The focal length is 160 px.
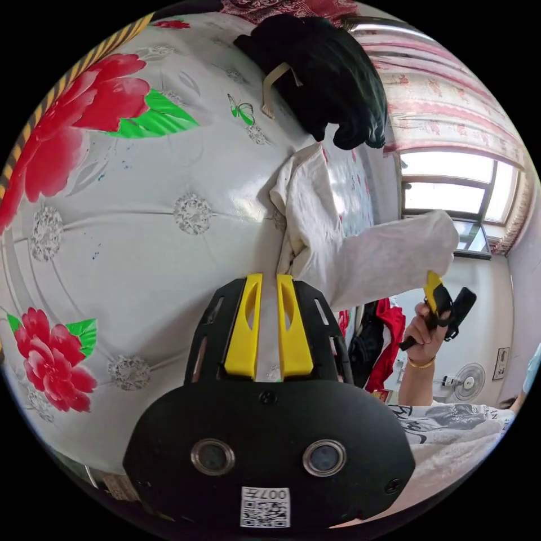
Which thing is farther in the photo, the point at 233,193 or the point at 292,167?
the point at 292,167

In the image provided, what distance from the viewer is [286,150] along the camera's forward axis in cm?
28.8

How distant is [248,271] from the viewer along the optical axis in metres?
0.232

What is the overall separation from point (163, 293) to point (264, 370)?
9.22 inches

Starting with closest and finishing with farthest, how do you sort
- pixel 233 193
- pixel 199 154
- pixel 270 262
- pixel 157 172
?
1. pixel 157 172
2. pixel 199 154
3. pixel 233 193
4. pixel 270 262

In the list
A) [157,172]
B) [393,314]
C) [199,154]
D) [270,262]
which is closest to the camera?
[157,172]

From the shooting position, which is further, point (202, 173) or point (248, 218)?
point (248, 218)

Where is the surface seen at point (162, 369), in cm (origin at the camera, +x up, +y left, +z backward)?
(-10.7, 12.6, -13.4)

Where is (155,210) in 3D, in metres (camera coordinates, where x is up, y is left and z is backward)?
(0.064, 0.118, -0.125)

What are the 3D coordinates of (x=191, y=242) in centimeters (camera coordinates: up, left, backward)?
(3.7, 9.1, -16.2)

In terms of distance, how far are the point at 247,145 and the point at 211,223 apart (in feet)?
0.504

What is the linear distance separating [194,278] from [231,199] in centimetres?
11.5

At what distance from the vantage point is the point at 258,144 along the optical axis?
22.3cm

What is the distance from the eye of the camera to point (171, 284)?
147 millimetres

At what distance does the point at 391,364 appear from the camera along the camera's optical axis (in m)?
0.876

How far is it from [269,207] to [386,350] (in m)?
1.317

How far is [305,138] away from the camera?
14.01 inches

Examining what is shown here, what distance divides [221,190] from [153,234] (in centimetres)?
10.2

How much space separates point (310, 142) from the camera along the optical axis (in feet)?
1.260

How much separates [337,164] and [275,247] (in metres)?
0.661

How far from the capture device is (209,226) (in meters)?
0.177

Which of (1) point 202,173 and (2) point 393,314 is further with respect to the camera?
(2) point 393,314

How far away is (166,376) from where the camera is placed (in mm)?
137
